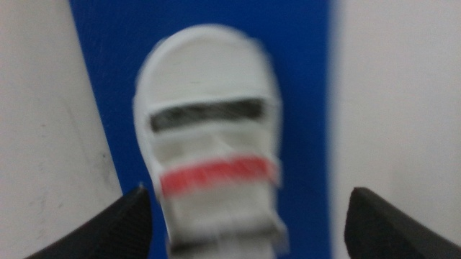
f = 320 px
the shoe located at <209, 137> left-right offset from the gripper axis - 1.5 cm left
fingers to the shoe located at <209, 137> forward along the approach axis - 2.6 cm
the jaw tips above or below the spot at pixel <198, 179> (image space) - below
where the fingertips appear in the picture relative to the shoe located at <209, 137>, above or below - below
